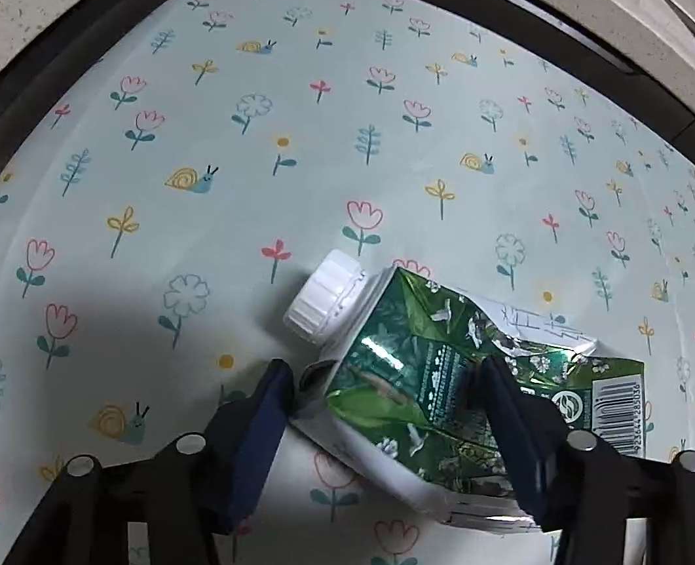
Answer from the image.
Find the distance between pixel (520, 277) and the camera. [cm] Pixel (520, 277) sits about 16.5 centimetres away.
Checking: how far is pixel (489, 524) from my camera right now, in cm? Roughly 9.3 centimetres.
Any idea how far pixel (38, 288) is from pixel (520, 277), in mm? Close to 198 millimetres.
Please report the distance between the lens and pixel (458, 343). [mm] 106 millimetres, roughly.
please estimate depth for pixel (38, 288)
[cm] Somewhere near 12.0 centimetres.
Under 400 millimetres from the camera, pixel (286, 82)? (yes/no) Yes.
